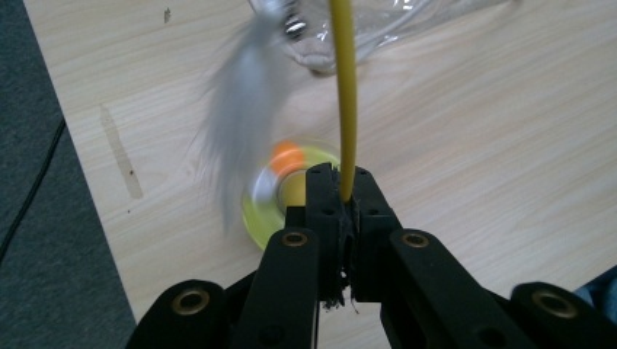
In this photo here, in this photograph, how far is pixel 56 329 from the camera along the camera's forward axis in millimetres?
780

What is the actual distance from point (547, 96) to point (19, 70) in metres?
1.244

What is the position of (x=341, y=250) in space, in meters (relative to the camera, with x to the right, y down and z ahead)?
(0.010, 0.022, 0.089)

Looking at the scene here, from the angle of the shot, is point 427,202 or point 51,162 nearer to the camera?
point 427,202

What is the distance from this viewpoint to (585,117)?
313 millimetres

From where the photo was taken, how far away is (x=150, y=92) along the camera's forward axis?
0.275 meters

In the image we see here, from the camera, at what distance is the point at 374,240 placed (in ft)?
0.277

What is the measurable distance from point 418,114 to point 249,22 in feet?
0.598

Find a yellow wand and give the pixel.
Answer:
[344,93]

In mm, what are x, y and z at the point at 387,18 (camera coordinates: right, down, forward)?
(81, -156, 315)

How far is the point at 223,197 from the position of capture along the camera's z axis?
26.2cm

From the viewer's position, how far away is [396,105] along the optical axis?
0.295m

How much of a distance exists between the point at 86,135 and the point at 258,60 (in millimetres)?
161

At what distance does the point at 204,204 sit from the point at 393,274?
0.703 feet

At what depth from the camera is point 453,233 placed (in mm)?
273

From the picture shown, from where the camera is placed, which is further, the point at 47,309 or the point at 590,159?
the point at 47,309

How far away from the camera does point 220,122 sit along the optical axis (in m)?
0.275

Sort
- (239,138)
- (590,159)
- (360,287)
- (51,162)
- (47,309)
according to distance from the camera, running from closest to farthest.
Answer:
(360,287) → (239,138) → (590,159) → (47,309) → (51,162)
